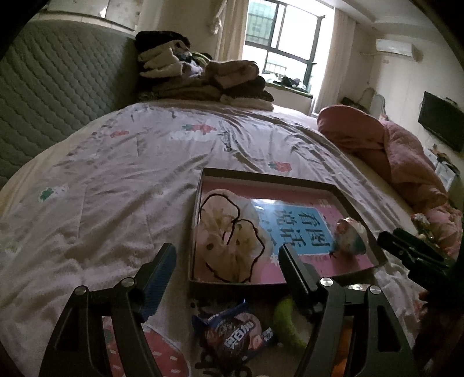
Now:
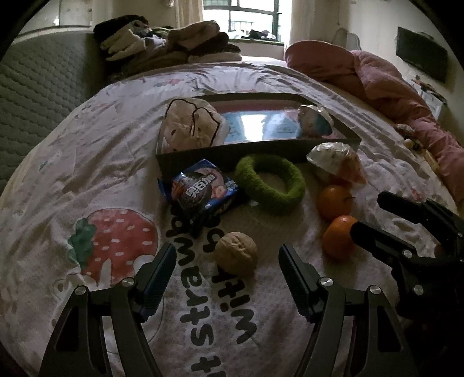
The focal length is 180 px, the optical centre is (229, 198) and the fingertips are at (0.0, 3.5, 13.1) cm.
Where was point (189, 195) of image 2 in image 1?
[228, 346]
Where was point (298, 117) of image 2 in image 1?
[337, 232]
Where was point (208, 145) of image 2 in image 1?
[249, 276]
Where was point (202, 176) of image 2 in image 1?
[241, 323]
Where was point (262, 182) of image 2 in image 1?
[297, 335]
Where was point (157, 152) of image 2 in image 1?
[191, 274]
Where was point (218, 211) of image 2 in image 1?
[251, 358]
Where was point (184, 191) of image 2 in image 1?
[223, 342]
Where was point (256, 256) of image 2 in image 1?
out of view
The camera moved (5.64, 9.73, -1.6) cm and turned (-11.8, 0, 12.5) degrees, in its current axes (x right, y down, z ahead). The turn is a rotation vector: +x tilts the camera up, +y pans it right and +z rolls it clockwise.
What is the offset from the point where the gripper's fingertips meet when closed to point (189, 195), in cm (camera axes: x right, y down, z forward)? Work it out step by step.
Match in image 1: (228, 346)
Lens distortion: too large to triangulate
Estimated depth ≈ 14.9 cm
Right of the camera = (x - centre x) * depth / focal length = (189 - 229) * 14.9 / 180 = -3.3 cm
Down from the camera = (y - centre y) * depth / focal length = (195 - 198) * 14.9 / 180 = -0.2 cm
Offset = (right, down, depth) - fingertips = (-3.3, -0.2, 14.9) - (0.0, 3.5, 13.1) = (-3.3, -3.7, 1.8) cm
Between the fingers? no
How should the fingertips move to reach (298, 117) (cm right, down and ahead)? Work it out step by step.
Match in image 1: (337, 232)
Lens distortion: too large to triangulate
Estimated depth ≈ 25.4 cm
Right of the camera ≈ 11.3 cm
Down from the camera ≈ -13.2 cm
Offset = (right, down, depth) - fingertips = (11.3, -13.2, 25.4) - (0.0, 3.5, 13.1) = (11.3, -16.7, 12.3) cm
Between the fingers? no
